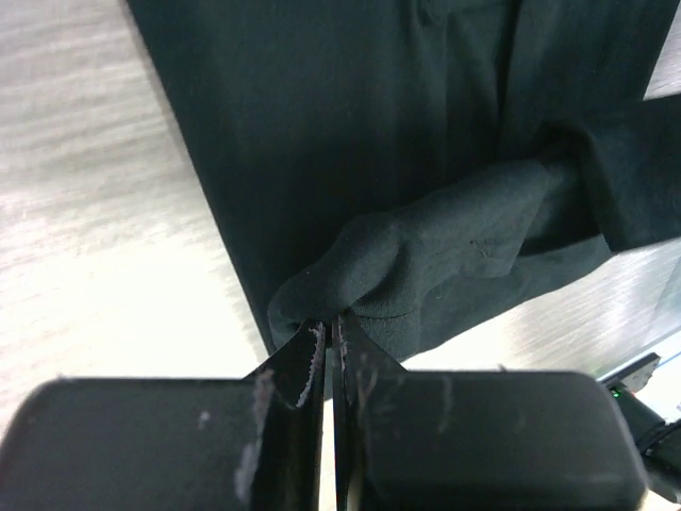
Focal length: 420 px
far object the spot at (596,151) vs the spot at (659,20) = The spot at (659,20)
far object the spot at (461,262) vs the spot at (60,122) = The spot at (461,262)
far object the spot at (471,320) vs the spot at (3,190) = The spot at (471,320)
distance from camera to the spot at (57,49) = 13.1 centimeters
point-to-point distance the spot at (471,320)–the spot at (60,122) = 25.0 centimeters
spatial distance the spot at (596,151) to the spot at (659,20) = 11.5 centimeters
